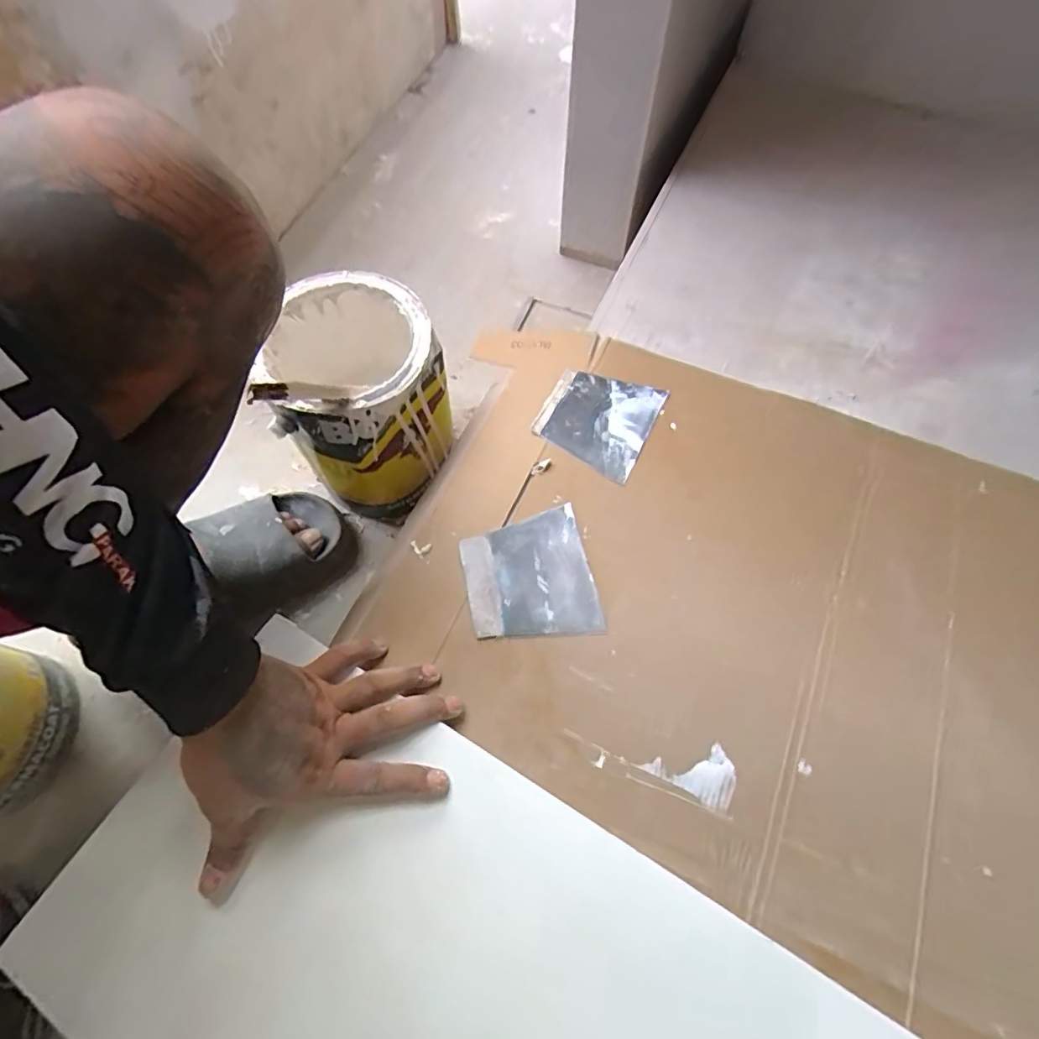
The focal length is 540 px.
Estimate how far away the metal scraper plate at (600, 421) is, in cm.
51.2
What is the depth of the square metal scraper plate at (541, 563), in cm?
44.4
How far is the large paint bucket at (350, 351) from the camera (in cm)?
57.4
